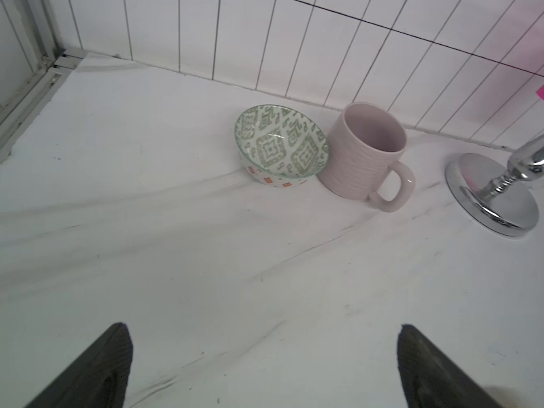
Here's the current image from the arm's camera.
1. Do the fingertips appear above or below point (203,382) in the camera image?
In the camera image, the fingertips are above point (203,382).
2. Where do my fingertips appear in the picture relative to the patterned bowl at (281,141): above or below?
In the picture, the fingertips are below the patterned bowl at (281,141).
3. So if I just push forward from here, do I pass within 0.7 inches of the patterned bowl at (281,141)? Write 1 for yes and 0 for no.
0
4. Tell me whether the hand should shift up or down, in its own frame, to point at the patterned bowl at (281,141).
Move the gripper down.
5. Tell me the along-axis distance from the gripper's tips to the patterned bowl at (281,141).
Estimated 279 millimeters.
